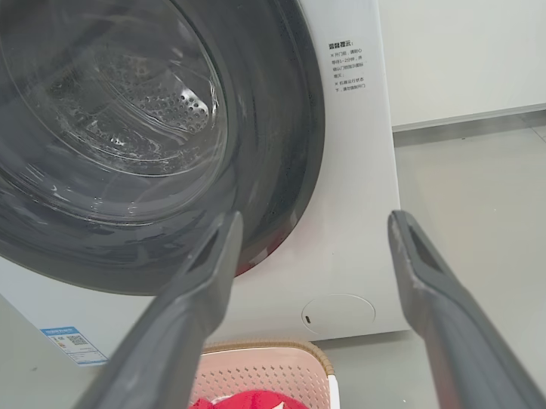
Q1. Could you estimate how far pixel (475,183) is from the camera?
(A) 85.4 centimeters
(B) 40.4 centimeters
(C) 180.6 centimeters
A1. A

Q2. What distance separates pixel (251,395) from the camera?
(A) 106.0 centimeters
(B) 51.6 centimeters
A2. B

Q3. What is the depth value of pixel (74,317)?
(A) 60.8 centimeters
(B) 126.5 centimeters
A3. A

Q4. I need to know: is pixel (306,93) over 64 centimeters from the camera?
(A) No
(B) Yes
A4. A

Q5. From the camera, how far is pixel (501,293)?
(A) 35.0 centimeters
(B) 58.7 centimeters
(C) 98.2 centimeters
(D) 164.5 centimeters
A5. B

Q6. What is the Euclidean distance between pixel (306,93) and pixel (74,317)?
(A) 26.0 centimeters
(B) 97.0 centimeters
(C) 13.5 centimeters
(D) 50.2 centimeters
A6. D

